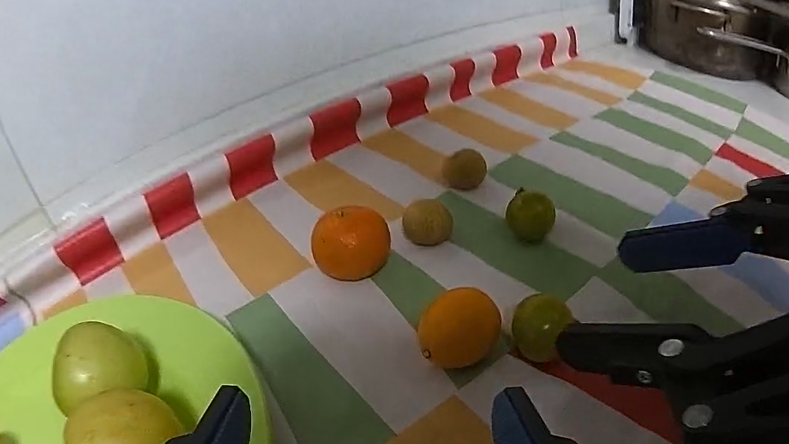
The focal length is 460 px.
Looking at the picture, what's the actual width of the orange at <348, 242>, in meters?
about 0.041m

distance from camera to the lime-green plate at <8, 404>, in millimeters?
about 196mm

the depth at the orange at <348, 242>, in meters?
about 0.231m

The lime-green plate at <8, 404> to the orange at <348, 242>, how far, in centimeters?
about 22.0cm

